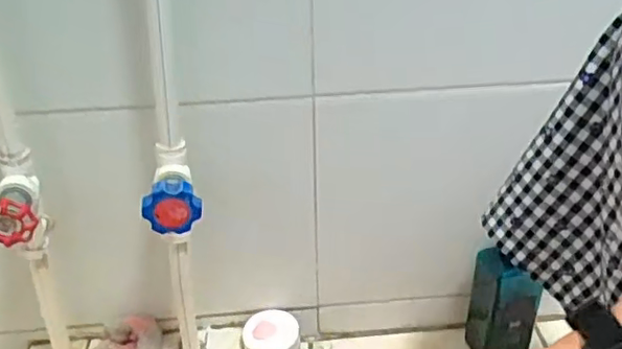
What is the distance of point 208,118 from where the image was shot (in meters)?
0.66

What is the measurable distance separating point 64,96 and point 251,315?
37.0 centimetres

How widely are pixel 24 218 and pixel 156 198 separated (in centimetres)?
12.0

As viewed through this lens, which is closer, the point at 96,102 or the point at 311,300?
the point at 96,102

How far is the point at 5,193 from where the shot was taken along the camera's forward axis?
58.9 cm

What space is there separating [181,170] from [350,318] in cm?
35.1

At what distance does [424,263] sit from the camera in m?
0.80

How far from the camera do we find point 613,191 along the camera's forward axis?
1.518 ft

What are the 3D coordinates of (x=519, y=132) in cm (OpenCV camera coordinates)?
(22.5, -4.6, 67.7)

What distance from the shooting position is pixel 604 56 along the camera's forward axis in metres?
0.50

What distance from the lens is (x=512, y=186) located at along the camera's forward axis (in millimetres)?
573

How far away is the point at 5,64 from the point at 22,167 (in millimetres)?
98

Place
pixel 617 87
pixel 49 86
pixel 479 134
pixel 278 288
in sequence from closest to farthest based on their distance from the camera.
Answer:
1. pixel 617 87
2. pixel 49 86
3. pixel 479 134
4. pixel 278 288

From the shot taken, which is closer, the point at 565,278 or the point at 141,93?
the point at 565,278

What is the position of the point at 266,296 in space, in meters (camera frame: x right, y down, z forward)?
(-0.059, 0.159, 0.819)

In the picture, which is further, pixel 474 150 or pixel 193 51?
pixel 474 150

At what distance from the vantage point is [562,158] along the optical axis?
1.741 ft

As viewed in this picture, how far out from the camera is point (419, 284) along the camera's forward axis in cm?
81.8

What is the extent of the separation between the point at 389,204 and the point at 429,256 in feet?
0.34

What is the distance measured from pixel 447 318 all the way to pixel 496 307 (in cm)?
9.0

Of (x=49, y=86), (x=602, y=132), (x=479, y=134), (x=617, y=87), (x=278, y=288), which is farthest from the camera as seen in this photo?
(x=278, y=288)

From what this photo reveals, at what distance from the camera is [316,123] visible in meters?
0.66

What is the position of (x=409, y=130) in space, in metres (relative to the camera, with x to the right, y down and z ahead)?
(0.106, -0.048, 0.674)
